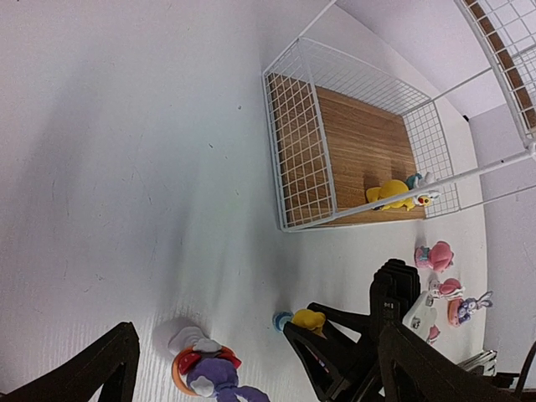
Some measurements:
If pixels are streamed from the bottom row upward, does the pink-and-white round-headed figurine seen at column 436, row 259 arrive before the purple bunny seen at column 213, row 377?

No

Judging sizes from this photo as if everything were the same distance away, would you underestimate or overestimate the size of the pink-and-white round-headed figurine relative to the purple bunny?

Underestimate

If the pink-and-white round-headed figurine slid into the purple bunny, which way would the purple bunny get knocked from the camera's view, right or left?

Left

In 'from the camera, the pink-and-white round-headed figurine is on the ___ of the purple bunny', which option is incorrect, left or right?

Left

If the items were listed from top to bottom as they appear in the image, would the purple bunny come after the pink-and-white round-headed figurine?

Yes

